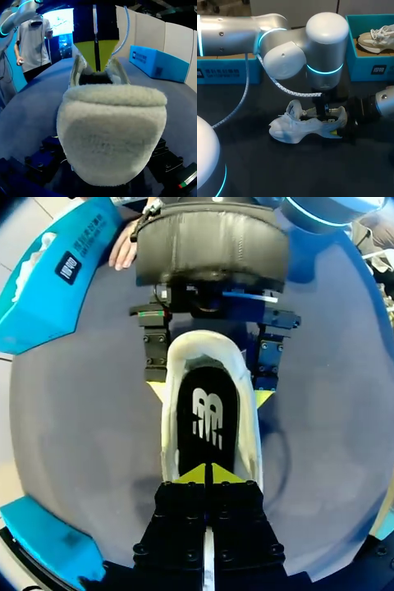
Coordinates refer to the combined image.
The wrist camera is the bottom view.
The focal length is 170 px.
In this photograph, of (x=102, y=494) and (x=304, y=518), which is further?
(x=102, y=494)

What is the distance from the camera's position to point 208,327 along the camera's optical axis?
21.1cm

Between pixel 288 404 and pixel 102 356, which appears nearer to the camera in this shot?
pixel 288 404

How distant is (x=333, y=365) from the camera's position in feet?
0.616

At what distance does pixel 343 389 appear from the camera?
0.184 m

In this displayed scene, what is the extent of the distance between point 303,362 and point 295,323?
0.360 ft

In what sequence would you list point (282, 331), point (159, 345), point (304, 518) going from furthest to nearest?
1. point (304, 518)
2. point (159, 345)
3. point (282, 331)

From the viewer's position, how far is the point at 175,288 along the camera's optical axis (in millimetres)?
115

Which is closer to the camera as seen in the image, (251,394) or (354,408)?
(251,394)

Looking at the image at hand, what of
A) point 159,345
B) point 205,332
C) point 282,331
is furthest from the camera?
point 159,345

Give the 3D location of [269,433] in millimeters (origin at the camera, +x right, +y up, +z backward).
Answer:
(88, -49, -195)

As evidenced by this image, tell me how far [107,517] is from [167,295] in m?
0.334

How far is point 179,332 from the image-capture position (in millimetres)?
215

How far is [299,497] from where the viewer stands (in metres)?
0.184

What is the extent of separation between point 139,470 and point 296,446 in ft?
0.692

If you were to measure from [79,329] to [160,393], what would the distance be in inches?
8.71

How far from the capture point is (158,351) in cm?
14.2

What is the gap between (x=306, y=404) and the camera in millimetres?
191

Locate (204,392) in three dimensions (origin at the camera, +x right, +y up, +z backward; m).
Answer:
(0.007, 0.002, -0.167)

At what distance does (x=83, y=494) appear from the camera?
0.730 feet

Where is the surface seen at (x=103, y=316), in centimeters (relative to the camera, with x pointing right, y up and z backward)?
(-15.3, 12.6, -23.3)

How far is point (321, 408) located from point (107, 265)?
454 millimetres

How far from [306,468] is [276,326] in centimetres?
19.2
